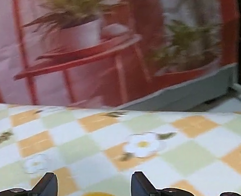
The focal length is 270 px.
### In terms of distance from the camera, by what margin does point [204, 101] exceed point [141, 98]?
About 16.5 centimeters

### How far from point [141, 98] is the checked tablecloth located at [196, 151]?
About 73.4 centimeters

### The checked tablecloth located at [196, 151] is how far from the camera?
About 34.1 centimeters

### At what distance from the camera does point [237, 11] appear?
About 110.7 centimeters

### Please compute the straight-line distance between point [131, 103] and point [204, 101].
About 39.7 centimeters

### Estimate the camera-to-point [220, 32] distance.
About 110.5 centimeters

